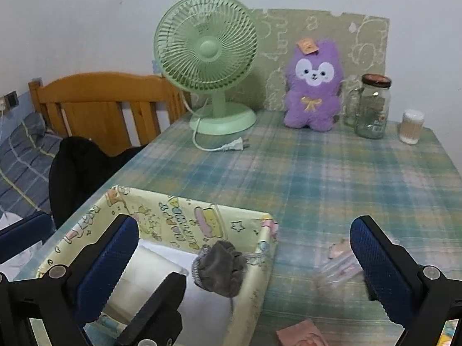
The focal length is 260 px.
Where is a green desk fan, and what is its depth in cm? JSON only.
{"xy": [204, 43], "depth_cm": 46.1}
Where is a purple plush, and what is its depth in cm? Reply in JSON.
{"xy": [313, 75], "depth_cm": 56.5}
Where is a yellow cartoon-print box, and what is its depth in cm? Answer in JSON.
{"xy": [186, 225], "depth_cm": 27.6}
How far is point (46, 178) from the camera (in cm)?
74.8
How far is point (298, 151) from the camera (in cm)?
52.7
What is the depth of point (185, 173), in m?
0.478
